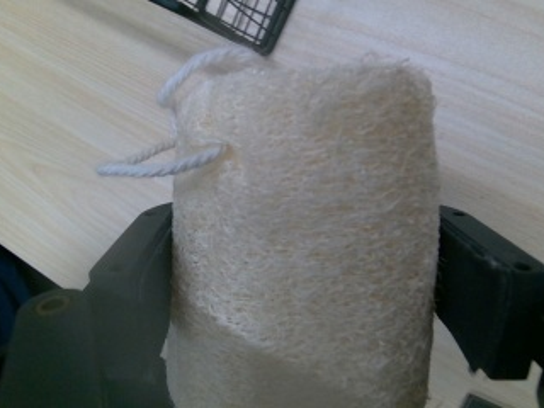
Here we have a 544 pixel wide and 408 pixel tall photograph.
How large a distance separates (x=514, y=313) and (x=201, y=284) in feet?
0.194

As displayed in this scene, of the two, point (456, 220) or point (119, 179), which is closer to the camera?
point (456, 220)

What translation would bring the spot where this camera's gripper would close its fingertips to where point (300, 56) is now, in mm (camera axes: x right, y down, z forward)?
(7, -80, 71)

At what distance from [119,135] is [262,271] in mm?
186

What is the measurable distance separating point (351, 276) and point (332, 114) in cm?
3.0

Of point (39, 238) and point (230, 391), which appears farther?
point (39, 238)

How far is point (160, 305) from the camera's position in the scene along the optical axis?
0.256 feet

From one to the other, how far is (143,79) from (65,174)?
0.286ft

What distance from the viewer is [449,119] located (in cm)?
16.9

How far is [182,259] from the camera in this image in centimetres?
7.8

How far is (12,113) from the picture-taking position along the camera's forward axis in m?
0.246

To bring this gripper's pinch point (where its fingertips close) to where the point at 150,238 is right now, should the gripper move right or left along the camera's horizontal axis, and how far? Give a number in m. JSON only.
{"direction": "left", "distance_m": 0.033}

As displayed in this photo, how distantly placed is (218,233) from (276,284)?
0.015 m

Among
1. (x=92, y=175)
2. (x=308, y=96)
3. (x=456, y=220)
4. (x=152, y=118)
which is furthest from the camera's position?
(x=92, y=175)

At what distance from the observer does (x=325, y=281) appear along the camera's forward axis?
0.070 metres

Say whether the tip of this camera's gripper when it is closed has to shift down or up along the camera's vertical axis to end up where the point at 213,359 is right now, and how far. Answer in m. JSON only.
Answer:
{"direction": "down", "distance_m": 0.025}

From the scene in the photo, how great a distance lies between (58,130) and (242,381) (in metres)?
0.226

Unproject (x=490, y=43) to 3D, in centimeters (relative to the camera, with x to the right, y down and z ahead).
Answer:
(9.4, -6.9, 15.9)

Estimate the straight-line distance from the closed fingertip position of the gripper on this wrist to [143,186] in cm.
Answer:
14.2

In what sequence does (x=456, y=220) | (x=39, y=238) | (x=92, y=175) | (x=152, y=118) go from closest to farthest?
(x=456, y=220), (x=152, y=118), (x=92, y=175), (x=39, y=238)

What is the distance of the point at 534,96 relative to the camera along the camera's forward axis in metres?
0.157

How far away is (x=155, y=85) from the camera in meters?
0.210

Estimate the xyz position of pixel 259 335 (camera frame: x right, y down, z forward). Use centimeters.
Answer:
(-0.2, 2.6, 7.2)

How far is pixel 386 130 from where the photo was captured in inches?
2.63

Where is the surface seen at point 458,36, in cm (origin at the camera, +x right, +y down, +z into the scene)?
(8.1, -7.3, 16.2)

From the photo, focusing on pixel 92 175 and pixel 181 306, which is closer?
pixel 181 306

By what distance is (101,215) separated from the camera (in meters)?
0.239
